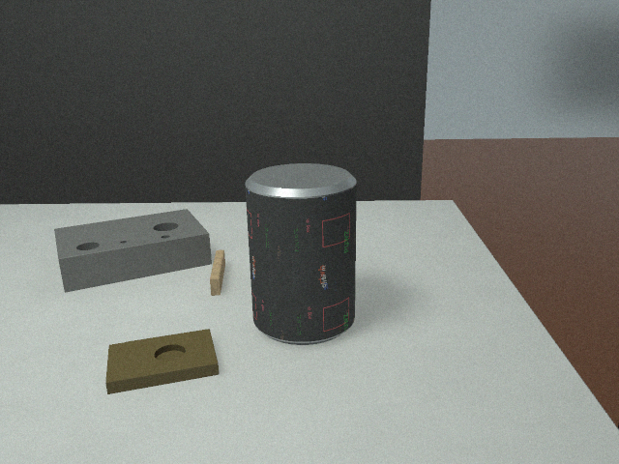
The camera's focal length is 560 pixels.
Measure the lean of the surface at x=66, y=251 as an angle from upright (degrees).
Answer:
89 deg
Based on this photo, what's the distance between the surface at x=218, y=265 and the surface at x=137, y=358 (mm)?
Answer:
131 mm
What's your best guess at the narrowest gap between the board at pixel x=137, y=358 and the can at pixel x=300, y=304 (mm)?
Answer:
32 mm
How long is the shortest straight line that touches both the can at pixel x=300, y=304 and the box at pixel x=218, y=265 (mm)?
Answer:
43 mm
